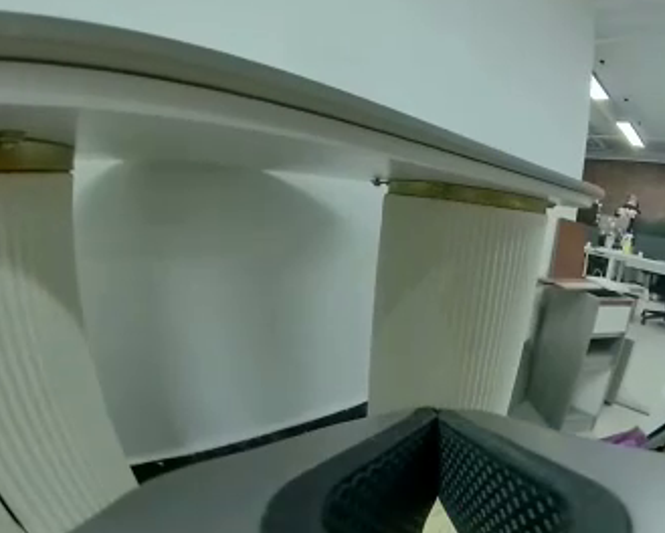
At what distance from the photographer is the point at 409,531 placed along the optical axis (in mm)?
84

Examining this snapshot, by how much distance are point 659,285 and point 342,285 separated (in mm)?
3834

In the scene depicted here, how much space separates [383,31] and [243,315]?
2.461 ft

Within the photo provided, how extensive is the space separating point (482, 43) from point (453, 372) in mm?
1001

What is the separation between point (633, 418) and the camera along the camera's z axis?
1001mm

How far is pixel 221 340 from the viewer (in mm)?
683

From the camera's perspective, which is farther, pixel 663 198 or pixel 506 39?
pixel 663 198

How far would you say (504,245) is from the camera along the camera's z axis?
13.96 inches

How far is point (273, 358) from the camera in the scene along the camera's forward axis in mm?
744

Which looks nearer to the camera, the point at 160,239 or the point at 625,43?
the point at 160,239

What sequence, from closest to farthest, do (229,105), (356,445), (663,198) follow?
1. (356,445)
2. (229,105)
3. (663,198)

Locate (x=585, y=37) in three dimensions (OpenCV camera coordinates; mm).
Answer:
(1242, -1284, 1008)

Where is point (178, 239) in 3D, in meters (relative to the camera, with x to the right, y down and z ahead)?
(-0.300, -0.050, 0.606)

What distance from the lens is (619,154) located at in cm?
372.6

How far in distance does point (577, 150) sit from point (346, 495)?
1783mm

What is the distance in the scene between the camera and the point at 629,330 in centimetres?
208.0

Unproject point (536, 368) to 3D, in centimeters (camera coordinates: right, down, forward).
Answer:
(102.0, 55.7, 129.3)

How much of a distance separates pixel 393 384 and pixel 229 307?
1.262ft

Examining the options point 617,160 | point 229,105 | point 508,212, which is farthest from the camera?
point 617,160

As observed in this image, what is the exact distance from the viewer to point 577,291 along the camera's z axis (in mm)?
1019

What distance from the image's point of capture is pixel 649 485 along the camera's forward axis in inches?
1.39

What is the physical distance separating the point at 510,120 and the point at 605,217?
293.7cm

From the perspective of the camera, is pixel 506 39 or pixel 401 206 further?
pixel 506 39
